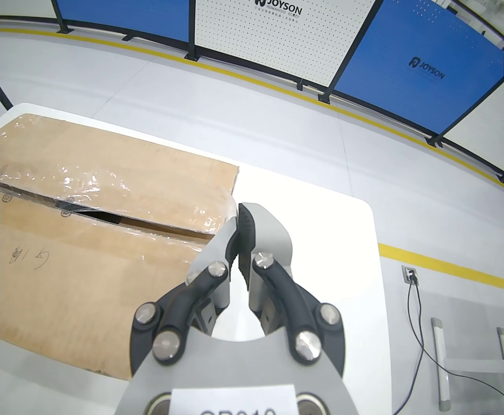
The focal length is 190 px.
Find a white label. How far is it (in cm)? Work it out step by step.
Location: (263, 399)
Edge pixels: (171, 399), (295, 399)
Size in the image = 295 - 171 = 124 px
Actual size ≈ 3.2 cm
Distance from the camera = focal length × actual size / size in the image = 190 × 3.2 / 124 = 4.9 cm
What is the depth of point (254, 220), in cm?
9.9
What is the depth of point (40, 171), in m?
0.19
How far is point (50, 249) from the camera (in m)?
0.16
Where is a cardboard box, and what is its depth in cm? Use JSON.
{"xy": [76, 276], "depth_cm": 15.6}
